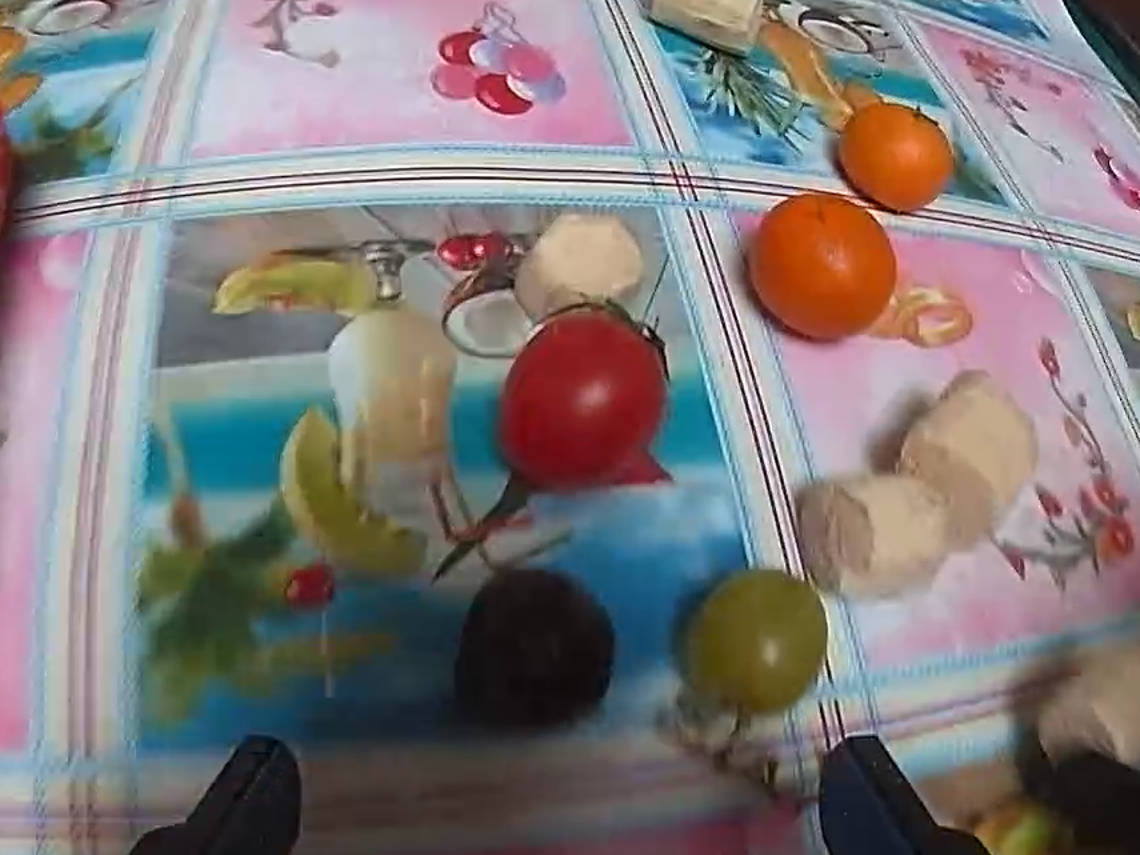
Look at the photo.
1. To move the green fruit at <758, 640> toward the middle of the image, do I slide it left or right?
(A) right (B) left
B
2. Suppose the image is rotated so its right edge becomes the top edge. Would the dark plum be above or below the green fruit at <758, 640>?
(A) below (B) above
A
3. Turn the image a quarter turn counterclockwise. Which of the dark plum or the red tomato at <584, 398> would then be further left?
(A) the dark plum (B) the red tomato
B
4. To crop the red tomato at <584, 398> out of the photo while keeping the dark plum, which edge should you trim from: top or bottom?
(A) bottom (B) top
B
